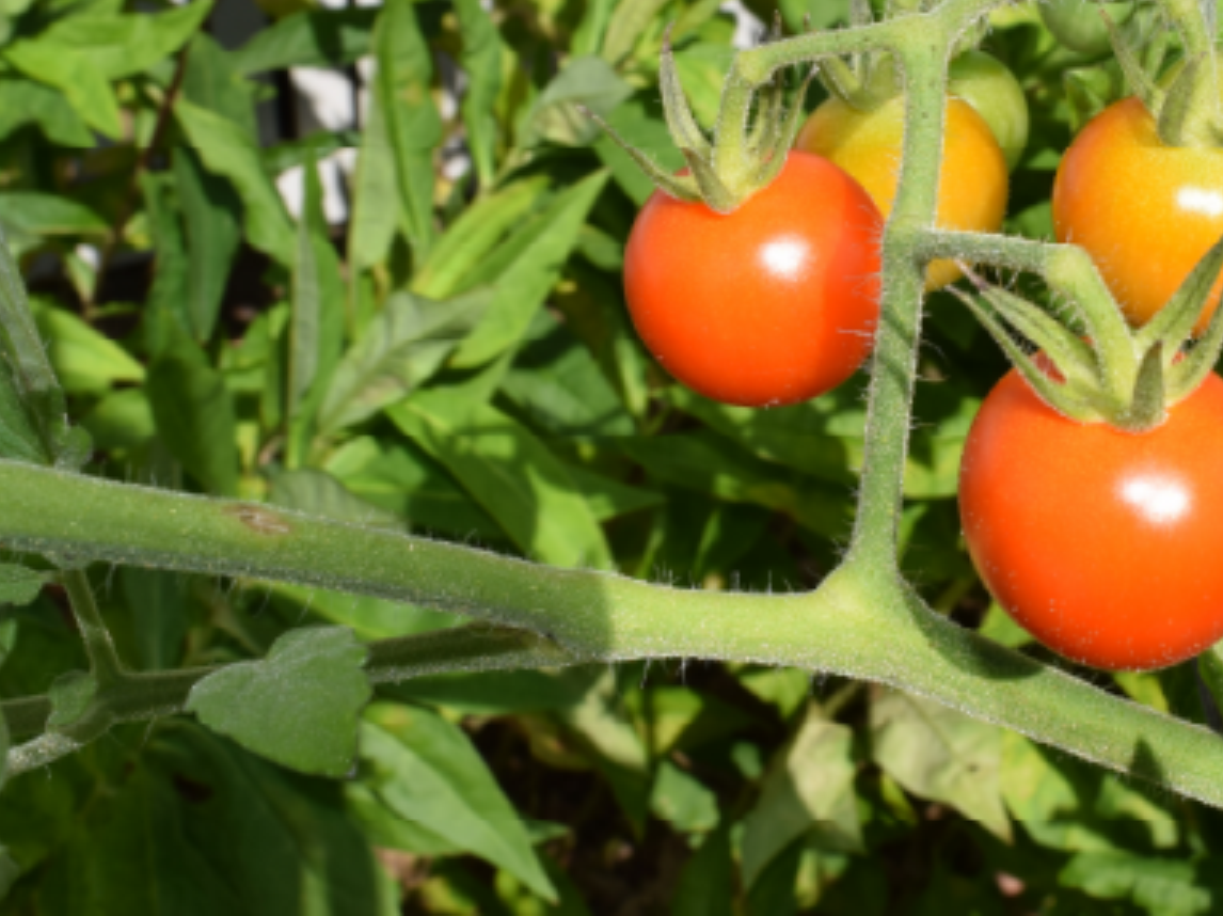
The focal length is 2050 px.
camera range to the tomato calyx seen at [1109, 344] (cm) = 18
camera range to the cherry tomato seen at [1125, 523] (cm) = 18
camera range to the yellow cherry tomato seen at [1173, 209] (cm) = 19
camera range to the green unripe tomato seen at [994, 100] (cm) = 22
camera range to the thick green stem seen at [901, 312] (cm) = 19
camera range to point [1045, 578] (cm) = 18
